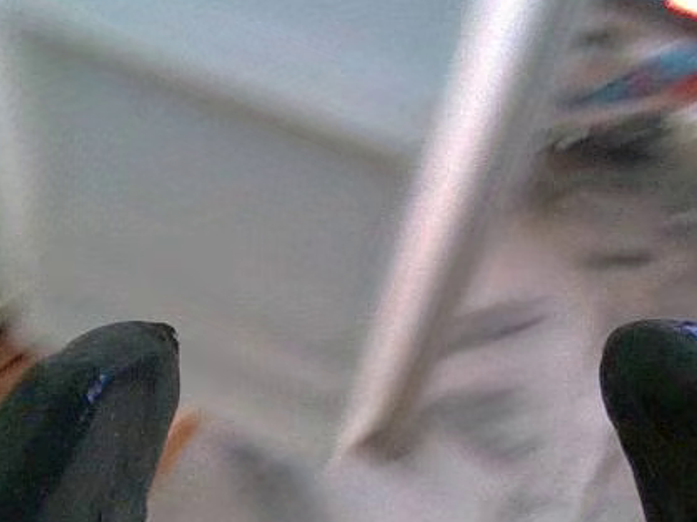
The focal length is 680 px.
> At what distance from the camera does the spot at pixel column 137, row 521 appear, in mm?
85 millimetres
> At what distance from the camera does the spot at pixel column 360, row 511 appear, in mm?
916 millimetres
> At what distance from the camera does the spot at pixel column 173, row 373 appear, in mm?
100 millimetres
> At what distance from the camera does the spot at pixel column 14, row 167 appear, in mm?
615 millimetres
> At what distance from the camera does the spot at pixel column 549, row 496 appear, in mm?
983 millimetres
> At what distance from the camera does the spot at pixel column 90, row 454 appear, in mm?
67 millimetres
